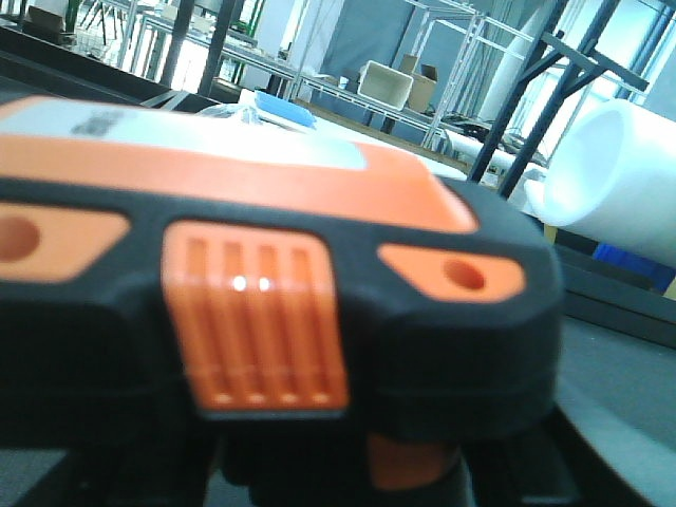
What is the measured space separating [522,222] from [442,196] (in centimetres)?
1.2

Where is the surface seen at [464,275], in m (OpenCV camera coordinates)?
(0.015, 0.004, 0.062)

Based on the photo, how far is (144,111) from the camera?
0.284 ft

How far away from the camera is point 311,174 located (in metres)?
0.073

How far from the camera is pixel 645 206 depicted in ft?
4.170

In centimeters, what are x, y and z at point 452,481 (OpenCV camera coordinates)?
(1.6, 3.4, 7.2)

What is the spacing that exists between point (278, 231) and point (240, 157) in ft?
0.058

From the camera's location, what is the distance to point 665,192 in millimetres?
1260

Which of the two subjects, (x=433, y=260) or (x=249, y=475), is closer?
(x=433, y=260)

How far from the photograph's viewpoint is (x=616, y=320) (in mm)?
910

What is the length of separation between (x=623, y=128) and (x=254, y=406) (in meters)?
1.462

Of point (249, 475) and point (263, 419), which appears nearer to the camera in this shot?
point (263, 419)

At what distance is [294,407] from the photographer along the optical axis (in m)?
0.061

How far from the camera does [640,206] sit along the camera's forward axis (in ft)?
4.177

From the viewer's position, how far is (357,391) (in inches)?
2.63

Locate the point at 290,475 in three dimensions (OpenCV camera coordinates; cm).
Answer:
(-0.7, 3.8, 8.3)

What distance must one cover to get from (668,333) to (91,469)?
3.569ft

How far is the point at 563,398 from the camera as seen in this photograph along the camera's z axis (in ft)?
0.267

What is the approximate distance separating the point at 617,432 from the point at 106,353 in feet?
0.226

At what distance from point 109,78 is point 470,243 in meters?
1.684

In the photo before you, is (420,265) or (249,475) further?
(249,475)
